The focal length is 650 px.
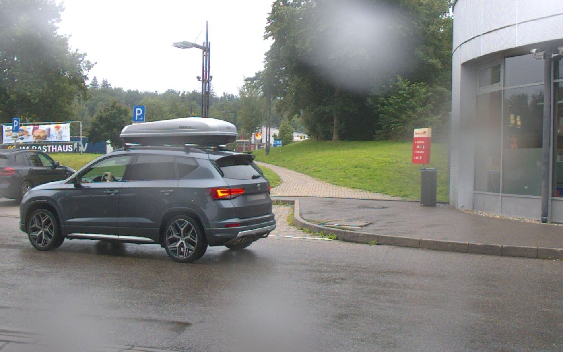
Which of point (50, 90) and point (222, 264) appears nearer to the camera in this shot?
point (222, 264)

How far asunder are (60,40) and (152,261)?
164 ft

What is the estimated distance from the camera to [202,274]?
329 inches

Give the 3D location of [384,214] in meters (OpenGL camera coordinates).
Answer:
(2.32, -0.84, -14.87)

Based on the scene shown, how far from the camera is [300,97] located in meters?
49.3

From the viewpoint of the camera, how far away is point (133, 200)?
952 cm

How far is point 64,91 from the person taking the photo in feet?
168

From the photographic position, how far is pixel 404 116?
40.8 m

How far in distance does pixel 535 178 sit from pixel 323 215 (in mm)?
4754

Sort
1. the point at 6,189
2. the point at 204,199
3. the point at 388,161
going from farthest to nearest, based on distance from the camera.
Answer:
the point at 388,161, the point at 6,189, the point at 204,199

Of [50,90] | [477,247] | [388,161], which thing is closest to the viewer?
[477,247]

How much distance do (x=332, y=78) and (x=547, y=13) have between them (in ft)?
101

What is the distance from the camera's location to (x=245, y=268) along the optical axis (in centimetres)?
876

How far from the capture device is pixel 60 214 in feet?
32.9

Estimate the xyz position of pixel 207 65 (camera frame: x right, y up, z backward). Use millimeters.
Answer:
(-2617, 3728, -22937)

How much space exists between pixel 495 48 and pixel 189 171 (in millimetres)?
9127

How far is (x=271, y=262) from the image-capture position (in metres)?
9.22

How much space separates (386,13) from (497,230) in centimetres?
3670

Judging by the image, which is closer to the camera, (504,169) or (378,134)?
(504,169)

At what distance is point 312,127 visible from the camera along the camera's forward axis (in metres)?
54.2

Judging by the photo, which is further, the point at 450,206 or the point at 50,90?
the point at 50,90

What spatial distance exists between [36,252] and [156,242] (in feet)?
6.74

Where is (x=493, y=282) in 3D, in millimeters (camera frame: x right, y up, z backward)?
(2570, -1227, -8042)
